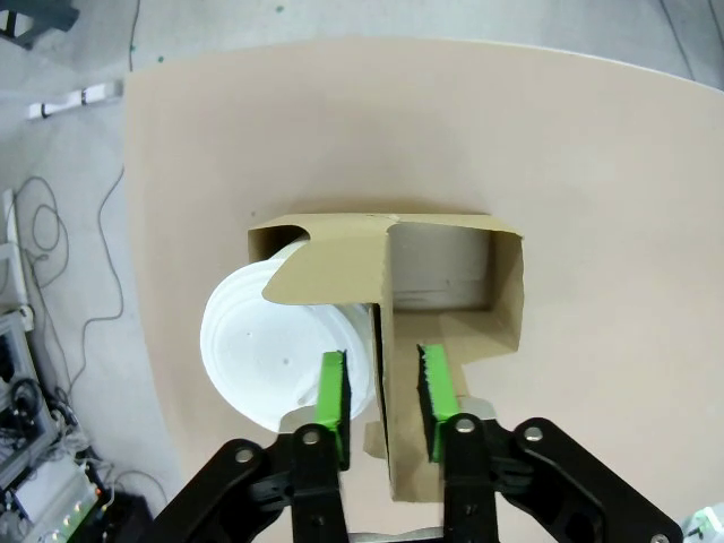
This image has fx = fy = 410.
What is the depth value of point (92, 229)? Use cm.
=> 129.1
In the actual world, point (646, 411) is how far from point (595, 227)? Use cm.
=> 23.1
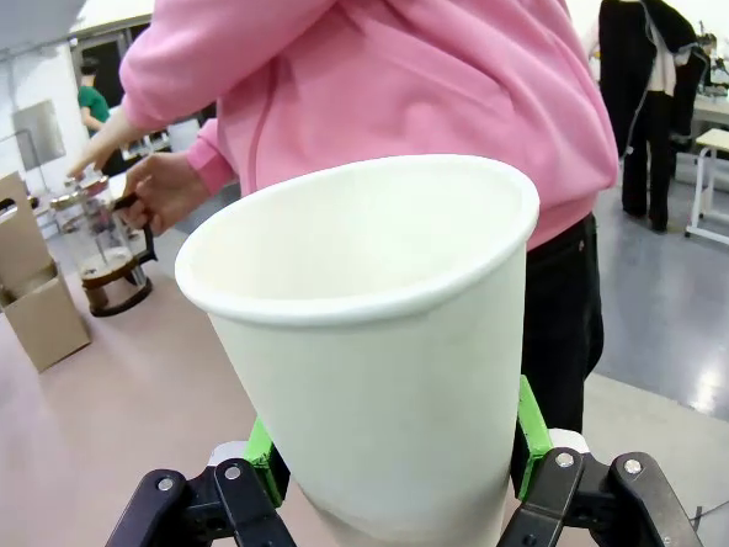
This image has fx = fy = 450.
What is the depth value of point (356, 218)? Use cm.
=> 12.8
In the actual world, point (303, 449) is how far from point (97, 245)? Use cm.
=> 52.1
